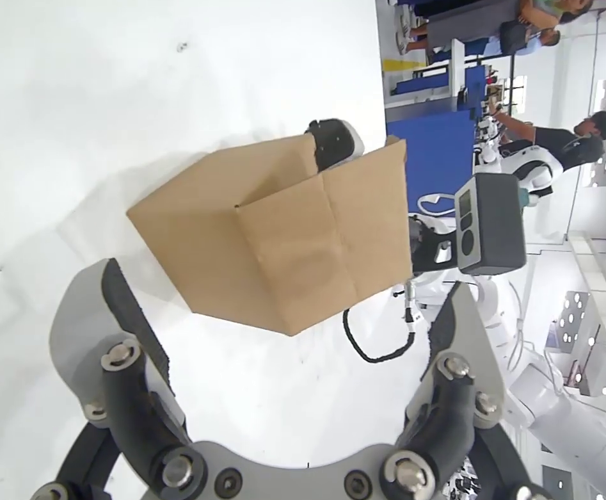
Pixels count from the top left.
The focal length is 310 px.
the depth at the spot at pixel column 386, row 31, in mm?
about 2780 millimeters
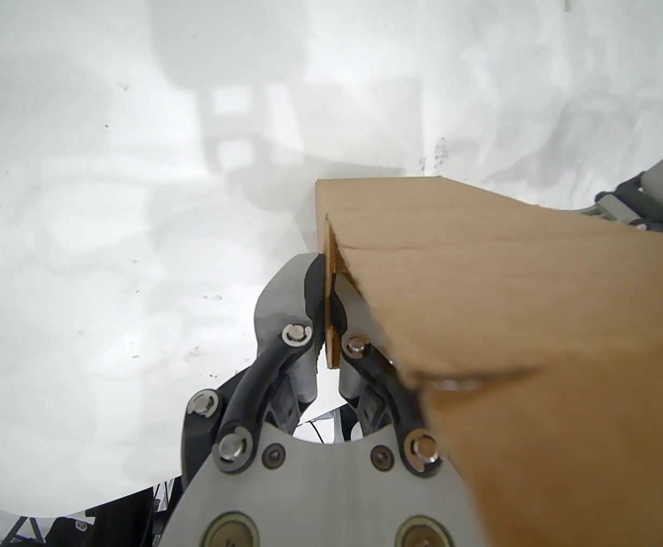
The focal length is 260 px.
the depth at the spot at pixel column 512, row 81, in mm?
about 170 millimeters
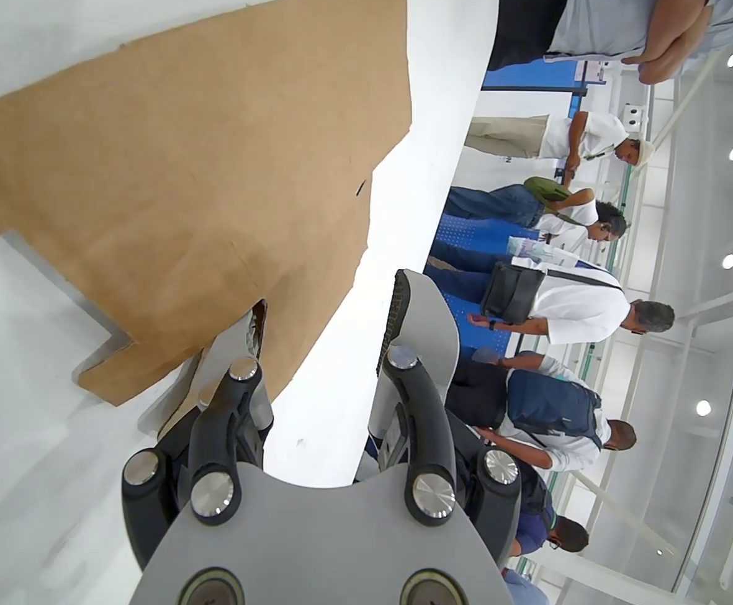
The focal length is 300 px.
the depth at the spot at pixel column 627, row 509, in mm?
about 3502 millimeters
